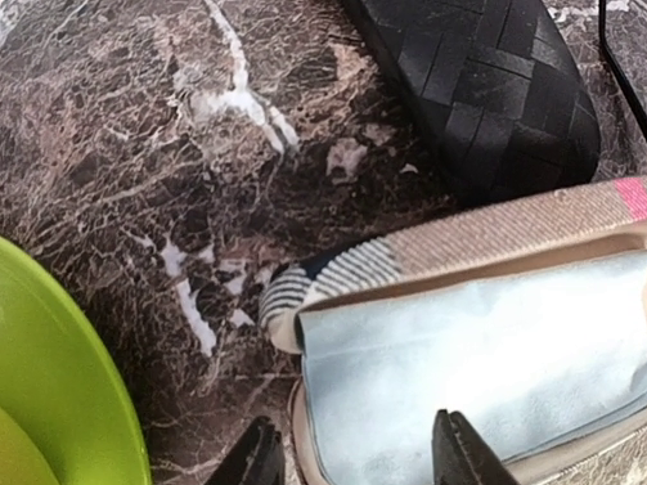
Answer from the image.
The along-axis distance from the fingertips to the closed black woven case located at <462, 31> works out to 7.1 cm.
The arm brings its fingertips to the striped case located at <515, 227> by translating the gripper 3.1 cm right, 4.8 cm up and 1.3 cm forward.
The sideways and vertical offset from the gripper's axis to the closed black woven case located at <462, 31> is 3.1 cm right and 8.3 cm up.
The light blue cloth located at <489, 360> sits 5.8 cm from the gripper's fingertips.
